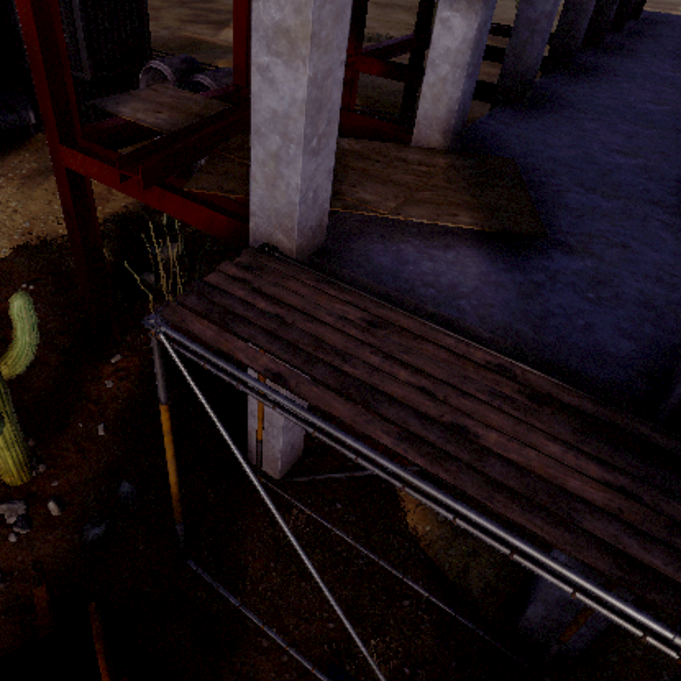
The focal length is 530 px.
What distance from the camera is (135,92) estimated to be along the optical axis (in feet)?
28.0

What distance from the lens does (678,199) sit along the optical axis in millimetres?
7751

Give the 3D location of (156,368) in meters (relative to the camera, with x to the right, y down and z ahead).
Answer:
(-1.64, 0.23, 4.57)

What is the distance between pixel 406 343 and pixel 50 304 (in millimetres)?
8755

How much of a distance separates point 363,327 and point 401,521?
4.25m

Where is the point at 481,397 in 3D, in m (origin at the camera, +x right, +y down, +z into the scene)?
(1.00, 0.39, 3.98)

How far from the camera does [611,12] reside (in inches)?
611

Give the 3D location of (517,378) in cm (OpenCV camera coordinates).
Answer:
(132, 26, 417)

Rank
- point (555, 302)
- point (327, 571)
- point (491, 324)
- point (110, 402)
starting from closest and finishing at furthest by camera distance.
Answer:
point (491, 324)
point (555, 302)
point (327, 571)
point (110, 402)

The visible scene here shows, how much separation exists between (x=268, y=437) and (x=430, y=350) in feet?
12.5

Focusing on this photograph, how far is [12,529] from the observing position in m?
6.86

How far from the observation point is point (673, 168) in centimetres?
870

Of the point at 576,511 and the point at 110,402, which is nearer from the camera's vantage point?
the point at 576,511

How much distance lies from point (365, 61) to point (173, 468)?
10.6 m

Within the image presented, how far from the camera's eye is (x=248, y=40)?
912cm

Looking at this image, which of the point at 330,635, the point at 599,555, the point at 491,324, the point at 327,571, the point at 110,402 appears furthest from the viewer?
the point at 110,402

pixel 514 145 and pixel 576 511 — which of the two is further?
pixel 514 145

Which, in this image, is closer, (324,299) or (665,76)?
(324,299)

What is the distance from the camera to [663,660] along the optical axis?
6.35 m

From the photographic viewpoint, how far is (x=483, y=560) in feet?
22.5

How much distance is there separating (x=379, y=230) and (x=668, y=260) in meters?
3.34

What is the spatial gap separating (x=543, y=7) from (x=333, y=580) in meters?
10.4

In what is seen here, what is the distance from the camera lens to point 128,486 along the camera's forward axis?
737 cm
